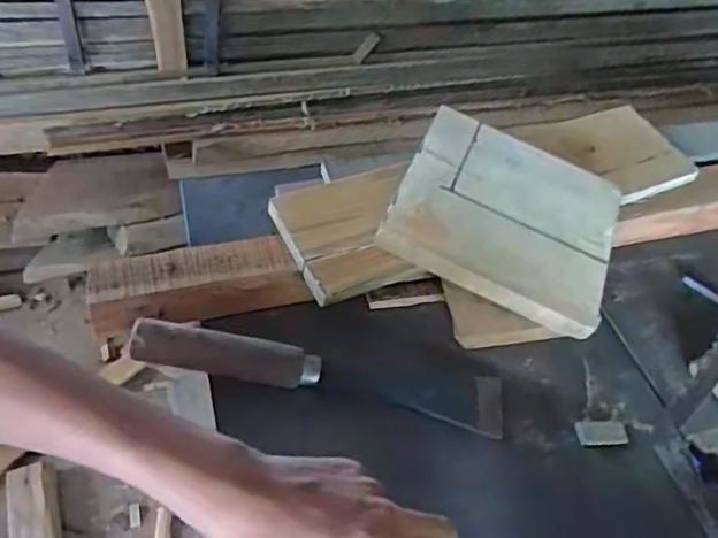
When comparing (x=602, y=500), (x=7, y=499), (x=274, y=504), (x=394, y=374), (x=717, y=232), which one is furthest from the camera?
(x=7, y=499)

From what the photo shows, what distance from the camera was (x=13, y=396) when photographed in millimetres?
287

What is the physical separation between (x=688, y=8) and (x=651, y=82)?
174 millimetres

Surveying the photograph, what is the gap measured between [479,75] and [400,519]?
136.6cm

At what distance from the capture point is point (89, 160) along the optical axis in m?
1.75

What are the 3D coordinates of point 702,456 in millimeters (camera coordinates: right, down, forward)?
(242, 133, 466)

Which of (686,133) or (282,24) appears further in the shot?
(282,24)

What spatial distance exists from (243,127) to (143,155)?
1.400 ft

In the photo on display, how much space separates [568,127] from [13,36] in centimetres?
126.6

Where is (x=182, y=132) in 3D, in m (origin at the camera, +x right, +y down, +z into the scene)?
(-0.377, -0.291, 1.413)

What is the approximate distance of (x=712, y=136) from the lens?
701 mm

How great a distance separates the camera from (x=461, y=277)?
50.5cm

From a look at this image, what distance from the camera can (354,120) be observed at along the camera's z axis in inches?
58.76

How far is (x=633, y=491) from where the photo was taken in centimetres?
43.6

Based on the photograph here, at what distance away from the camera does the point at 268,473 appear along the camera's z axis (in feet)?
1.01

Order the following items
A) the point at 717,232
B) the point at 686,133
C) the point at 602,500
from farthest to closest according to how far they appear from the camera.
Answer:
1. the point at 686,133
2. the point at 717,232
3. the point at 602,500

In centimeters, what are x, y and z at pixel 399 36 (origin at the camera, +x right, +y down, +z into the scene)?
(9.2, -52.7, 149.4)

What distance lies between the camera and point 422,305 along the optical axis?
1.763ft

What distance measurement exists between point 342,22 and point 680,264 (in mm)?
1093

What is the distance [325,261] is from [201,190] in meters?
0.19

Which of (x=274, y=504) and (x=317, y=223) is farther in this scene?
(x=317, y=223)

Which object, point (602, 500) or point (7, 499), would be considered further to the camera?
point (7, 499)

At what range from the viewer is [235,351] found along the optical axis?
1.508 feet
